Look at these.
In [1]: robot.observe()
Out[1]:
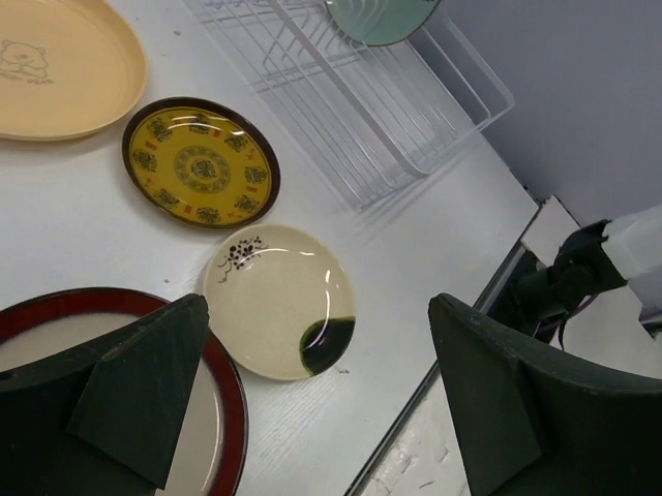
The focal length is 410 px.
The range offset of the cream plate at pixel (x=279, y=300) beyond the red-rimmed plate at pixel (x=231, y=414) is 0.075 meters.
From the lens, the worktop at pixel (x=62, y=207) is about 0.322 meters away.
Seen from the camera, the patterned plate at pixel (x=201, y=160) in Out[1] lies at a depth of 0.404 meters.
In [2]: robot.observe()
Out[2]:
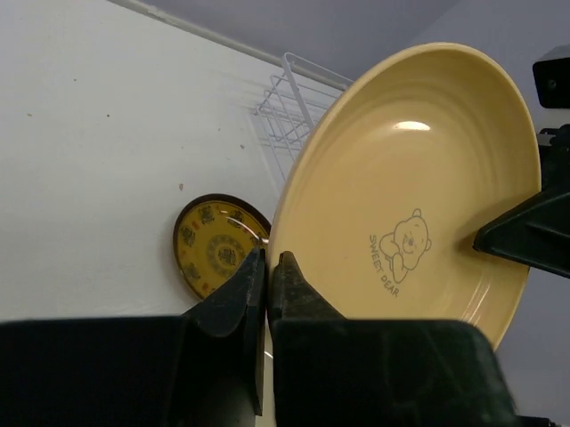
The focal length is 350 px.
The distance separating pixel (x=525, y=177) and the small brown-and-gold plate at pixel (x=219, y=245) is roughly 0.304 meters.
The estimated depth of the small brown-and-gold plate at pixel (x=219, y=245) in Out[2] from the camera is 0.408 meters.
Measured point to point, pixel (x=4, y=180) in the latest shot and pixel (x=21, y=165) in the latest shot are 0.020 meters apart.
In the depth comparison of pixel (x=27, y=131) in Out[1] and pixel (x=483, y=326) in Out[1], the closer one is pixel (x=483, y=326) in Out[1].
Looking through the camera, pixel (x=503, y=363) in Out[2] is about 0.721 meters away.
